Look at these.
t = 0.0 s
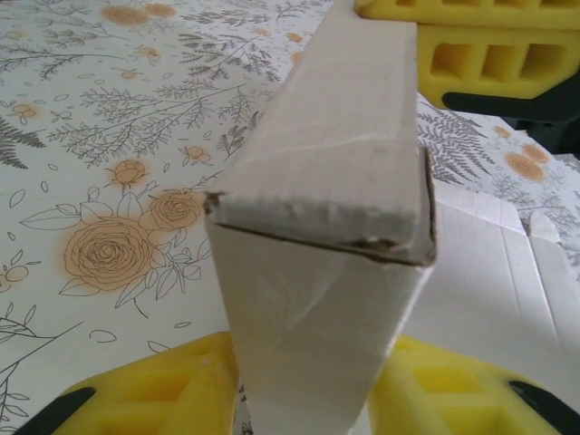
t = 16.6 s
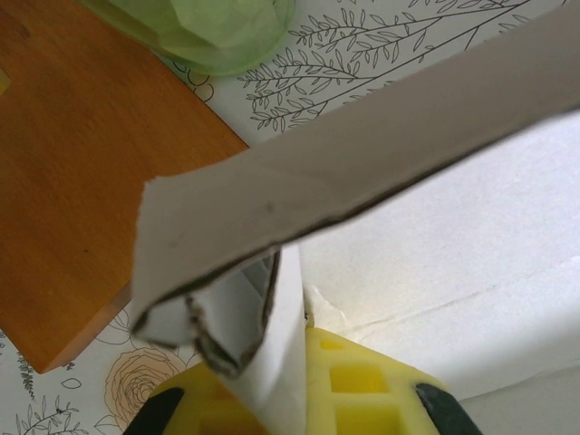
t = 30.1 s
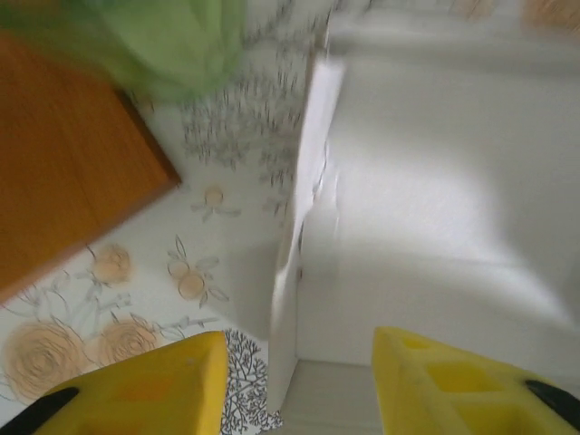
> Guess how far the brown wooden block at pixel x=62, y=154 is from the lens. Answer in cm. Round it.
15 cm
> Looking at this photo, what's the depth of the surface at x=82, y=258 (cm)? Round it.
16 cm
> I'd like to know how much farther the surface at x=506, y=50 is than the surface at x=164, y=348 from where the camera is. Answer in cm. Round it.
8 cm
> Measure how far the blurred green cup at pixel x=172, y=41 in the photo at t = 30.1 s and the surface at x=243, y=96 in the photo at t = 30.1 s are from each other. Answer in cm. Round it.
7 cm
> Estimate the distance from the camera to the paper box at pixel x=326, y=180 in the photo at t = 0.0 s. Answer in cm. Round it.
5 cm
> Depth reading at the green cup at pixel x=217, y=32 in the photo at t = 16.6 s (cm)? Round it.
10 cm
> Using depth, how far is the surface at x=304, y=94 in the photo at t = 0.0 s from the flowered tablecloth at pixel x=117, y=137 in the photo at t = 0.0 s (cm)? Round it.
20 cm
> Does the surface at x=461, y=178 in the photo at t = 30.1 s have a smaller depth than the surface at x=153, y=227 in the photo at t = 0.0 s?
yes
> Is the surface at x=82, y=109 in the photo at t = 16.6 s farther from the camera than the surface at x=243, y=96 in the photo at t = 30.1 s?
no
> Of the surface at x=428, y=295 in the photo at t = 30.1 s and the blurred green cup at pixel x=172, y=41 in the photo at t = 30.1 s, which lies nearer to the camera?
the blurred green cup at pixel x=172, y=41 in the photo at t = 30.1 s
